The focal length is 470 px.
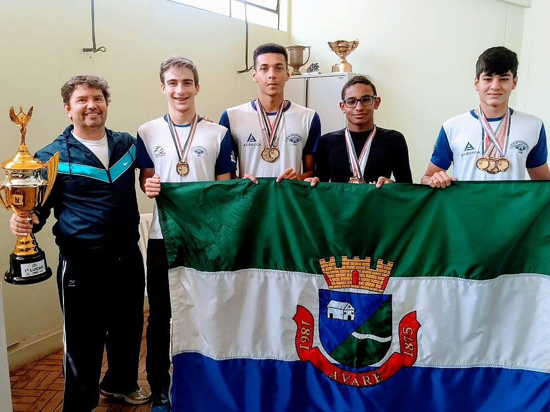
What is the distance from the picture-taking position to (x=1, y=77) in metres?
2.88

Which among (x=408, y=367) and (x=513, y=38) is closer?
(x=408, y=367)

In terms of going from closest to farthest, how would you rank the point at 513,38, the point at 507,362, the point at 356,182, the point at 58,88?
1. the point at 507,362
2. the point at 356,182
3. the point at 58,88
4. the point at 513,38

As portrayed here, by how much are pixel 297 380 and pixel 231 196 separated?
0.87m

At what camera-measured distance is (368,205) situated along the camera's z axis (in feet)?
6.79

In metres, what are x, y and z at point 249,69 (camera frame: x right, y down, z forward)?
(-0.26, -1.41, 4.85)

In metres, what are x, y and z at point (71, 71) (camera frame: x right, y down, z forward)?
(-1.42, -0.94, 3.30)

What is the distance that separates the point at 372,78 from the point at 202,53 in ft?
5.91

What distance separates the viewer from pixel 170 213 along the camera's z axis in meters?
2.16

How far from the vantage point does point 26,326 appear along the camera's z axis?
3195 millimetres

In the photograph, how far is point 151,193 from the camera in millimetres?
2120

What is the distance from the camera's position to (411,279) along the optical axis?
2054 millimetres

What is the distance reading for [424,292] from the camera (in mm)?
2051

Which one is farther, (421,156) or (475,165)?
(421,156)

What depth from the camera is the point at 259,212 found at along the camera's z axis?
2.11 meters

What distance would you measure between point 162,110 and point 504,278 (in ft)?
9.94

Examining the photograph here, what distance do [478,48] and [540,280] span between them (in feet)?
10.0

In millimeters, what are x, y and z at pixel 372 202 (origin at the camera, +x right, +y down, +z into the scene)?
(434, -17, 2071)

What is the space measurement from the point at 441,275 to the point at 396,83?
3240 millimetres

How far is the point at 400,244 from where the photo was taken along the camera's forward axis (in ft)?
6.80

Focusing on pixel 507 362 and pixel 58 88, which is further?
pixel 58 88

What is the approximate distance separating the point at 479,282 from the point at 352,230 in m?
0.59

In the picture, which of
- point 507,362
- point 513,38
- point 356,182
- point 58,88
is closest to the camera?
point 507,362
